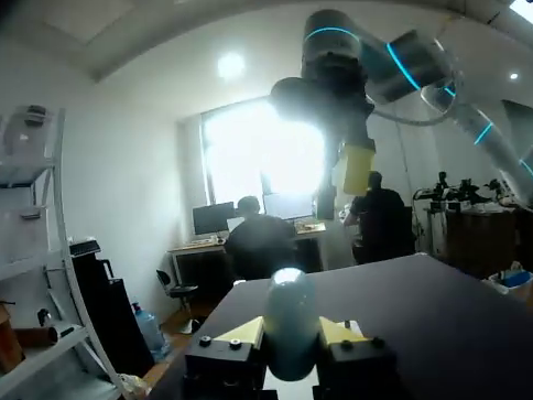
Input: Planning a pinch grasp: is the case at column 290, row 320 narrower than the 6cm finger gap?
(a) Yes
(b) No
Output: a
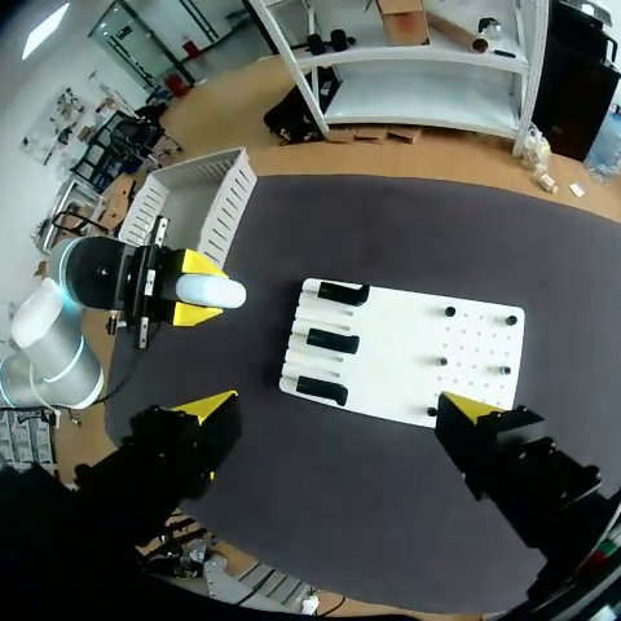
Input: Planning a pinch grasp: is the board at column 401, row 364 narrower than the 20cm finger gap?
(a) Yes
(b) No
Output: a
